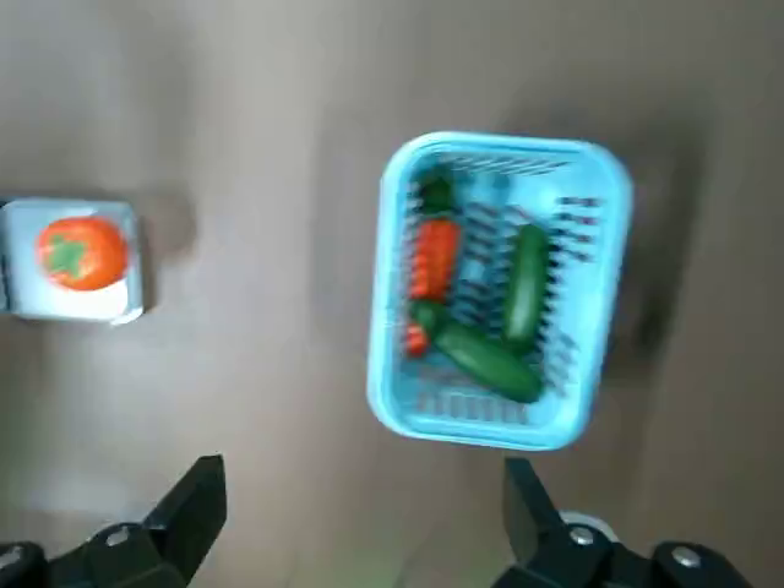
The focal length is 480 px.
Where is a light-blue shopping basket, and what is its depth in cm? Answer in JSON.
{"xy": [567, 186], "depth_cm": 48.9}
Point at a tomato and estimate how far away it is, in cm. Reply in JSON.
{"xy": [80, 250], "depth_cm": 49.5}
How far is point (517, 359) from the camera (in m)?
0.494
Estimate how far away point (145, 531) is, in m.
0.101
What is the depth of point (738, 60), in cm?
48.6
